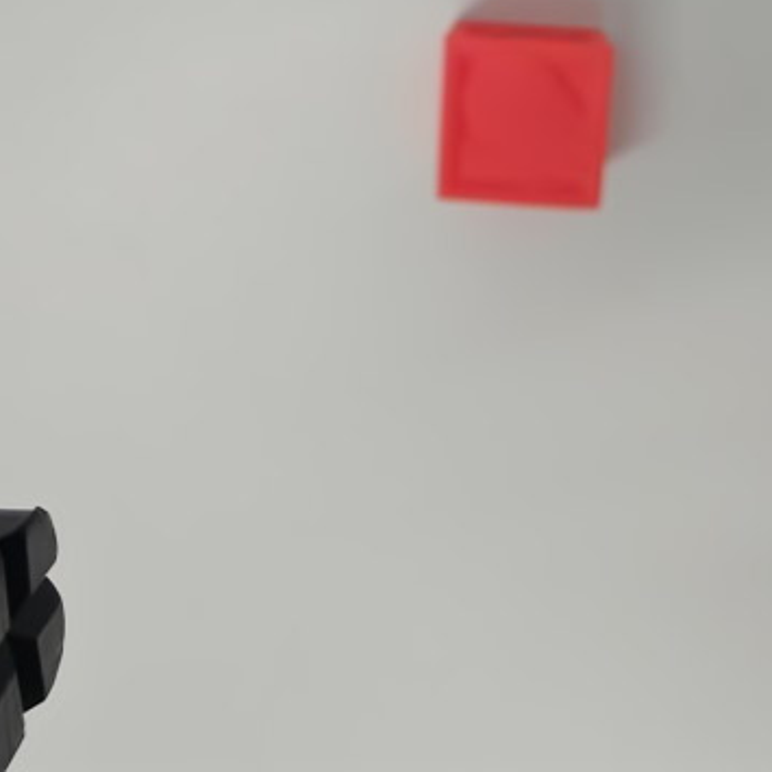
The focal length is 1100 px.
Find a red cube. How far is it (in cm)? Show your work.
Pixel: (527, 88)
Edge pixels: (444, 109), (607, 119)
Apparent size = √((607 − 444)² + (119 − 109)²) = 163 px
Actual size ≈ 5.3 cm
Distance = focal length × actual size / apparent size = 1100 × 5.3 / 163 = 35.8 cm
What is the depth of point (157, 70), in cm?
40.4
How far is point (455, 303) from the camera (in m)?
0.43
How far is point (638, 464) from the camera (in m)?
0.45
